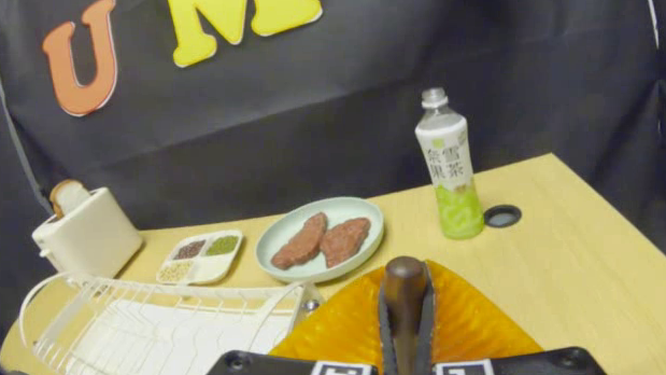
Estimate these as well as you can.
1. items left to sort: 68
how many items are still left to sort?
68 items
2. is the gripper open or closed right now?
closed, around something brown
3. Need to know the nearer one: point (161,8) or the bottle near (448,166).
The bottle near (448,166)
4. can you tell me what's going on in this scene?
a light wooden table has a plate with two pieces of what looks like meat, a small divided tray, a bottle with a green and white label, and a white toaster with bread in it. there's a white wire rack at the front left, and some big colourful letters hang on the cloth at the back.
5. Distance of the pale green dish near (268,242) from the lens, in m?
0.557 meters
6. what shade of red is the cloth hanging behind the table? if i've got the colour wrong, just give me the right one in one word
black
